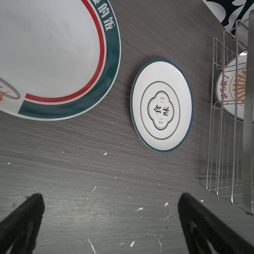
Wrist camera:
the large teal-rimmed plate near (33, 48) left-right relation to gripper - left
sideways alignment to the small plate near (161, 105) - 117 millimeters right
EE-frame vertical error the large teal-rimmed plate near (33, 48) - 84 millimeters up
